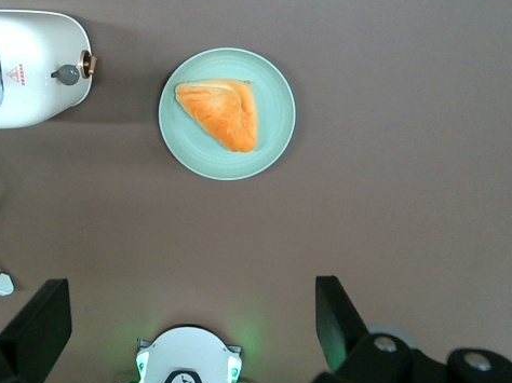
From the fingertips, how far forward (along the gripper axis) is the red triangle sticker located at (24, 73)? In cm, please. 31.0 cm
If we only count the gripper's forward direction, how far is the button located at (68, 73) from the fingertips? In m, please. 0.329 m
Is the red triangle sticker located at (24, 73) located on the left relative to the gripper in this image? yep
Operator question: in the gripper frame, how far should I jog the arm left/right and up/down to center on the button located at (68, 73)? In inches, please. left by 6.6 in, up by 3.0 in
